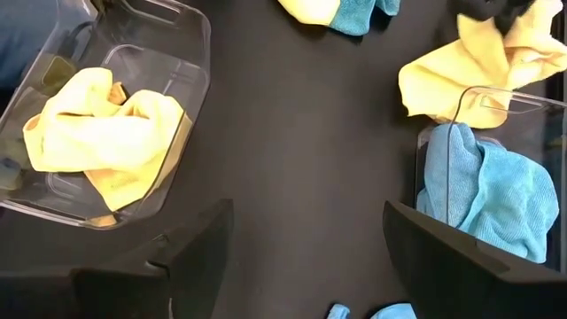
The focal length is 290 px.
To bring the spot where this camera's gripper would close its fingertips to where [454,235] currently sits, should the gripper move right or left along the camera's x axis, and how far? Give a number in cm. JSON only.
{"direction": "right", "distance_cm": 3.5}

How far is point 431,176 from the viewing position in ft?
1.232

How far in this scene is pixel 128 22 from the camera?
1.390 ft

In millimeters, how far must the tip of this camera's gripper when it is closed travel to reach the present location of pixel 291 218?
281

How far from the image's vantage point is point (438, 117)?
1.432 ft

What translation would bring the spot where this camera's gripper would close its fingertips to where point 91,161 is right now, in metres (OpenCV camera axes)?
(-0.209, -0.017, 0.181)

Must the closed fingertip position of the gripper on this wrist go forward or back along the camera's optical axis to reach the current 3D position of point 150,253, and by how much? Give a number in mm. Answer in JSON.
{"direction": "back", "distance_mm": 47}

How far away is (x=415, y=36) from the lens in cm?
48.1

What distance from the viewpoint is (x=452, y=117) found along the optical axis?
0.437m

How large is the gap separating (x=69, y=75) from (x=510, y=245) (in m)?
0.581

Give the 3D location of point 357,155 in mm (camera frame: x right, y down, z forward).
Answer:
(105, -8, 418)

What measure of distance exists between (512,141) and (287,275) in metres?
0.413

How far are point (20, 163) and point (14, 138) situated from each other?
0.111 ft

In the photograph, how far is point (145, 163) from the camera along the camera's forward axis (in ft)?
0.959

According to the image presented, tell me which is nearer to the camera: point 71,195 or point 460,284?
point 460,284

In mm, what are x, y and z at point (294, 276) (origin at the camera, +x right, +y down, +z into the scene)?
(12, 149, 367)

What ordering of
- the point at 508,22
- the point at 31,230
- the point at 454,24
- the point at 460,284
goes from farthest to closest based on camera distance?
the point at 454,24 > the point at 508,22 > the point at 31,230 > the point at 460,284

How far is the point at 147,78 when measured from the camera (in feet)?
1.335

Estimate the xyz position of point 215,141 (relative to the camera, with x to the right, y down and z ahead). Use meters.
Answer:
(-0.097, -0.027, 0.397)

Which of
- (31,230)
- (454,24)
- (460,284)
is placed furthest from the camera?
(454,24)

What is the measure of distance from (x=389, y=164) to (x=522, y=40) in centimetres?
26.4

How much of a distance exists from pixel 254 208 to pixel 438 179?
242 millimetres

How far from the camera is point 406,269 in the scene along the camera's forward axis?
0.091 metres

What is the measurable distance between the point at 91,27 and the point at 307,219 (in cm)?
41.4

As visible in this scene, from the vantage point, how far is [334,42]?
45.9 centimetres

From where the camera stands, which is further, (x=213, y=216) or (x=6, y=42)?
(x=6, y=42)

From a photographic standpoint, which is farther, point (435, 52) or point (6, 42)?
point (435, 52)
